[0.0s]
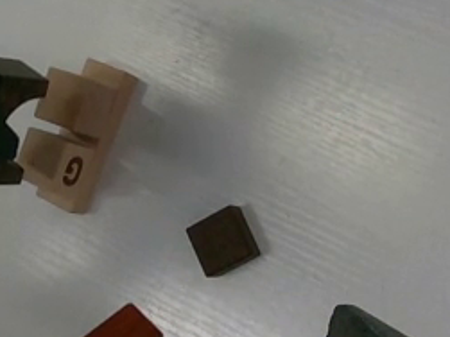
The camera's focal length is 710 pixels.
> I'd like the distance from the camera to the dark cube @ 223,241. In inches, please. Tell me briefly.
Roughly 14.8 inches.
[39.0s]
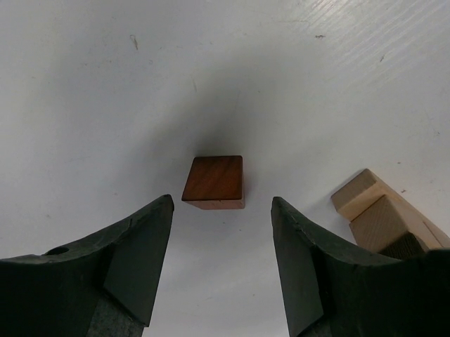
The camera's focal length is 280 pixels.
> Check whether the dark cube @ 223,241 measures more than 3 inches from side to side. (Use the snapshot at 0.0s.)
No
